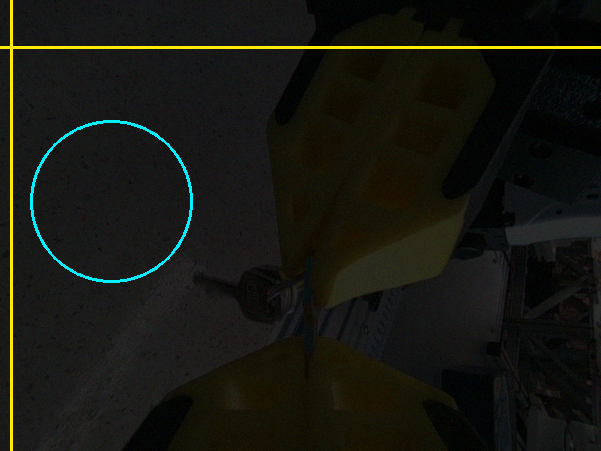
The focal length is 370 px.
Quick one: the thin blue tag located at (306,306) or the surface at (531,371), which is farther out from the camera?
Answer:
The farther one is the surface at (531,371).
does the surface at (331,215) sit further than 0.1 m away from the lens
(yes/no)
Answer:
No
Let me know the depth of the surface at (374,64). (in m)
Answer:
Depth: 0.089 m.
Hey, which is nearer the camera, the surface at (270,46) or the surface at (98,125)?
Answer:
The closer one is the surface at (98,125).
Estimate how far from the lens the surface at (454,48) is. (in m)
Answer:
Somewhere near 0.078 m.
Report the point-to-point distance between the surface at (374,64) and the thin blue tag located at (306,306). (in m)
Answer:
About 0.060 m, straight-line.
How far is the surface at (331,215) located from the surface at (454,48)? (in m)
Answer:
approx 0.045 m
